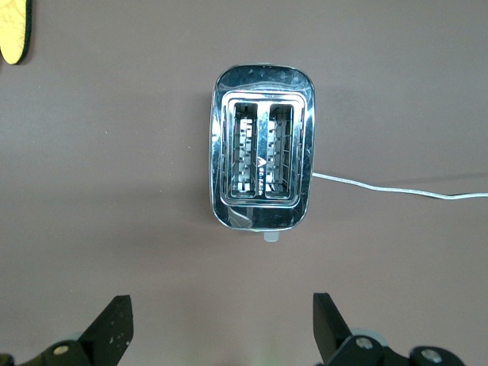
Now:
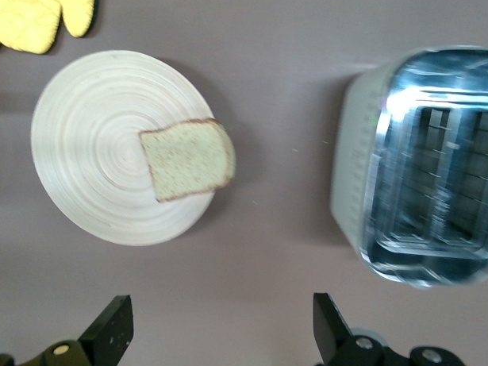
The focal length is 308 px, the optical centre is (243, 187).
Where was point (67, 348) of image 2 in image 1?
on the gripper
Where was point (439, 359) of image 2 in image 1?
on the gripper
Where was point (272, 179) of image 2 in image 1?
[173, 171]
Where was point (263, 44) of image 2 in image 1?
[157, 67]
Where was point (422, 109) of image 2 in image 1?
[238, 105]
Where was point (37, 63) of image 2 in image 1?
out of view
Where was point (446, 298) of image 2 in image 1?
[320, 262]
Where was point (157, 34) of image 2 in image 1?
[77, 62]
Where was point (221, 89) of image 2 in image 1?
[128, 102]
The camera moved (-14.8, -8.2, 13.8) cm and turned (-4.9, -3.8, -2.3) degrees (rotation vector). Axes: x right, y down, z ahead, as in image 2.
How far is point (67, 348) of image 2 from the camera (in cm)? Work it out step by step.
Same point in image 1: it moves with the camera, so can't triangulate
Estimated depth ≈ 10.5 cm
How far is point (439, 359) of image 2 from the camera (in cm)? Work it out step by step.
Same point in image 1: it moves with the camera, so can't triangulate
Estimated depth ≈ 9.2 cm
